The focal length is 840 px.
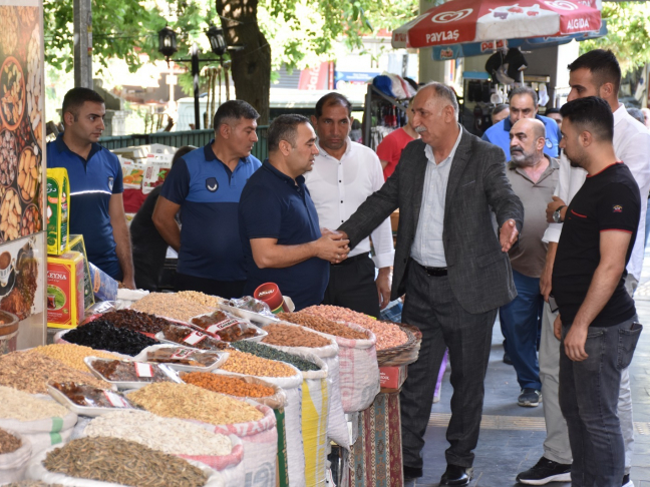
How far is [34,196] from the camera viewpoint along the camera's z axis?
3.42 metres

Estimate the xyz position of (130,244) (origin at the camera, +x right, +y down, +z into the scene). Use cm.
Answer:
(-130, 0, 558)

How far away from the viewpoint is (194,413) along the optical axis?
8.35 ft

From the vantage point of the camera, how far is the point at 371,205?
4.97 meters

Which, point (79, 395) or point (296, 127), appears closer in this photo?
point (79, 395)

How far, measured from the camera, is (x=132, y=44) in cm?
1665

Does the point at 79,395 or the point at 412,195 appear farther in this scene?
the point at 412,195

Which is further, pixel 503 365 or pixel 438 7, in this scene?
pixel 438 7

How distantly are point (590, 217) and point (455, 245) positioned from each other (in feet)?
2.96

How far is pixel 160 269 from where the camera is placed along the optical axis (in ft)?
21.1

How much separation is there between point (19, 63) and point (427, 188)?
235 cm

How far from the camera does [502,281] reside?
4.59 metres

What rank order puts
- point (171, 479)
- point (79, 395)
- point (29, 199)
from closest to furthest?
1. point (171, 479)
2. point (79, 395)
3. point (29, 199)

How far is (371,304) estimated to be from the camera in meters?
5.44

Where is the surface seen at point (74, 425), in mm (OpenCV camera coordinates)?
(-739, 538, 2456)

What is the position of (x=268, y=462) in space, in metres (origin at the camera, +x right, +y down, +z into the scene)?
(-0.17, 0.67, 2.56)

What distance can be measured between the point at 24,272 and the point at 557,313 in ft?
9.47

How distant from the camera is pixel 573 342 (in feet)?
12.9

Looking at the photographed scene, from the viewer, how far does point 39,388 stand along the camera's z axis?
2.61m

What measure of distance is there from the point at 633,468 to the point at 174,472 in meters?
3.67

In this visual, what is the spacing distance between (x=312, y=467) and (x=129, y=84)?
3808 cm

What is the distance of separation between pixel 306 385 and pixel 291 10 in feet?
44.2

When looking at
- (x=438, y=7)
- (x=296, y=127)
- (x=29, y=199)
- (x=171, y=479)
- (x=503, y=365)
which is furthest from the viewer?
(x=438, y=7)
